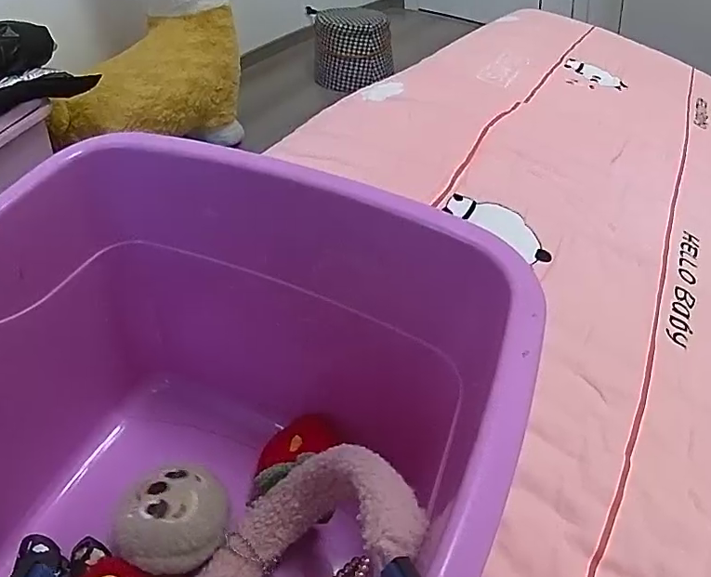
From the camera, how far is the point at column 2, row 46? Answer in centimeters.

85.7 centimetres

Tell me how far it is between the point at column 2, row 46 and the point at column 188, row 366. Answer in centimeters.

88.4 centimetres

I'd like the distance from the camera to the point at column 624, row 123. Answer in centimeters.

78.0 centimetres

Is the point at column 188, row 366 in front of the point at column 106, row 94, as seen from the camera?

yes

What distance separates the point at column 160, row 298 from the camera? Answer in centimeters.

33.5 centimetres

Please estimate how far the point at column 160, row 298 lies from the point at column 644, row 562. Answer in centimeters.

36.2 centimetres

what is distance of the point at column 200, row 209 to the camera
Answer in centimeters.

29.1 centimetres

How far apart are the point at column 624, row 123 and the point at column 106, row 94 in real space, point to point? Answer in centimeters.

106.0 centimetres

